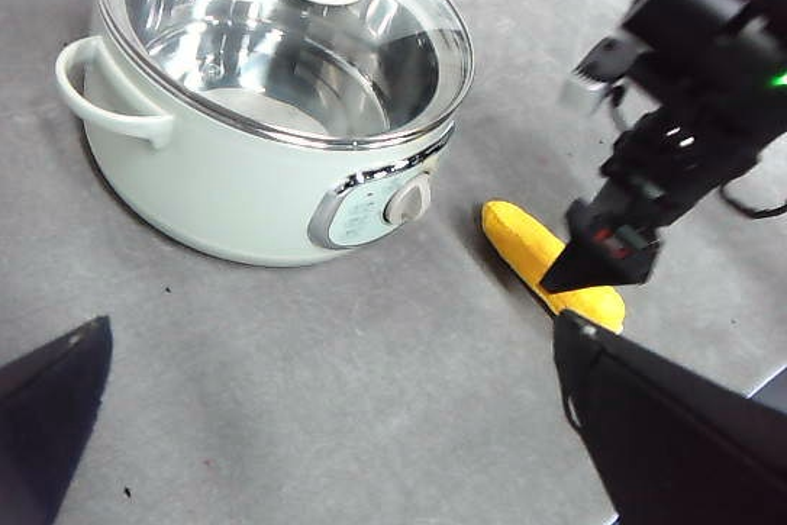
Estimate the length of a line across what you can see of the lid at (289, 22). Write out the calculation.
Real span ≈ 23.7 cm
Edges: (99, 0), (469, 44)
Span in pixels = sqrt((469 - 99)^2 + (44 - 0)^2) = 373 px
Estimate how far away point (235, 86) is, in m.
0.530
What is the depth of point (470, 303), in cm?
48.6
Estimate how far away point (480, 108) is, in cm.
64.4
